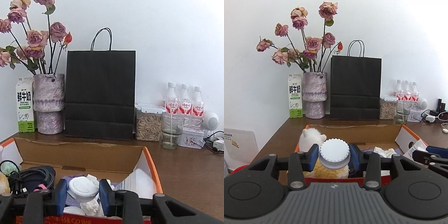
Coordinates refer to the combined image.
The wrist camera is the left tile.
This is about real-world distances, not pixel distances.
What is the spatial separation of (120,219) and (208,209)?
0.224 meters

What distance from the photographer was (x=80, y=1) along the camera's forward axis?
67.3 cm

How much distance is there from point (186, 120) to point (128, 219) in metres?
0.688

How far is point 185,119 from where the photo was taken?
682 millimetres

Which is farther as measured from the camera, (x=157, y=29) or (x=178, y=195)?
(x=157, y=29)

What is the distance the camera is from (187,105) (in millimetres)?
679

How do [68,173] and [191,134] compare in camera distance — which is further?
[191,134]

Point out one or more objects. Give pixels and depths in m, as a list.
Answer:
- small white round lid (82,187): 0.125 m

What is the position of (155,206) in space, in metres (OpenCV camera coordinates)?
(0.024, 0.048, 0.080)

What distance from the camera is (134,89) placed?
608 mm

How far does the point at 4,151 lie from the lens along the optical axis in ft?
1.125

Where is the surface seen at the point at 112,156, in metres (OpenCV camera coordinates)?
(0.003, 0.101, 0.393)

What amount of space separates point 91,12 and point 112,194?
2.511 feet

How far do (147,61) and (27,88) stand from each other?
50.5 cm

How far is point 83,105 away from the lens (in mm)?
638

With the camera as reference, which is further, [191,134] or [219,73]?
[219,73]

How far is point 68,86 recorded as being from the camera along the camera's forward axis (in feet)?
2.077

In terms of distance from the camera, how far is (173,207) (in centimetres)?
7.7
